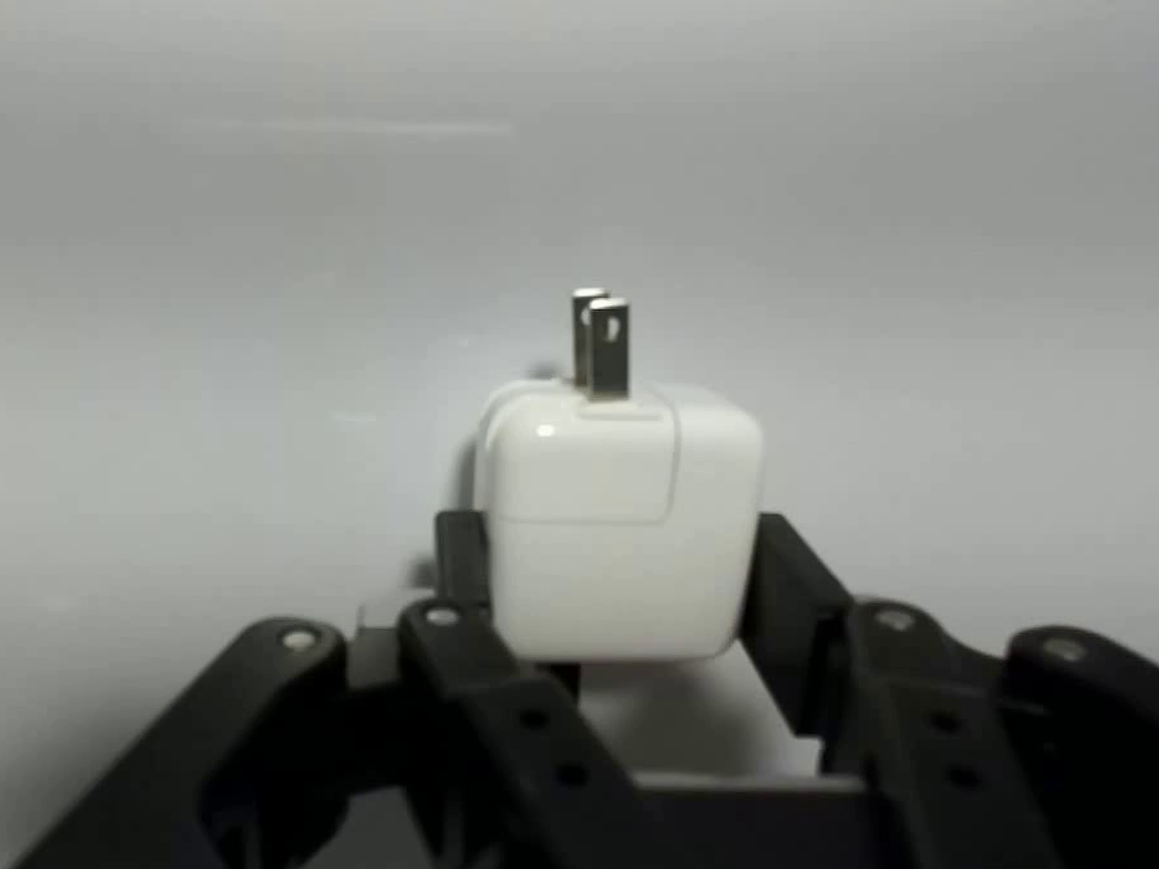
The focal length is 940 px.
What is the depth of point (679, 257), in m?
0.20
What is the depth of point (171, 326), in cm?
18.4
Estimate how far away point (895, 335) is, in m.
0.21
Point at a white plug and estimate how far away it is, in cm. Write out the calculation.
Position in the image: (616, 489)
Edges: (618, 299), (618, 660)
Size in the image = 660 - 299 = 361 px
True size: about 6.1 cm
Depth = focal length * true size / size in the image = 940 * 6.1 / 361 = 15.9 cm
